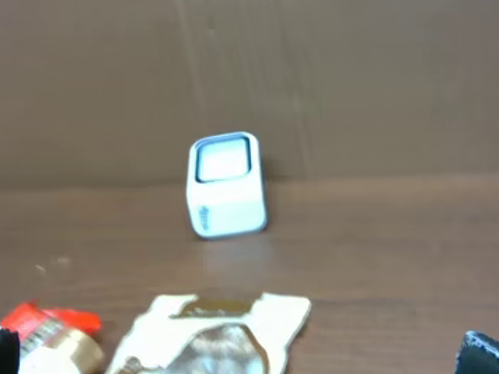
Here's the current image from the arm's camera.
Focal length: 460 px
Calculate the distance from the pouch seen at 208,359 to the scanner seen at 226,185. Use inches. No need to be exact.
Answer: 10 in.
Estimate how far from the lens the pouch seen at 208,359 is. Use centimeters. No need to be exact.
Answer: 34 cm.
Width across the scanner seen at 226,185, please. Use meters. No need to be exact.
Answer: 0.09 m.
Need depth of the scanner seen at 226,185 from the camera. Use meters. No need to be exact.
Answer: 0.54 m.
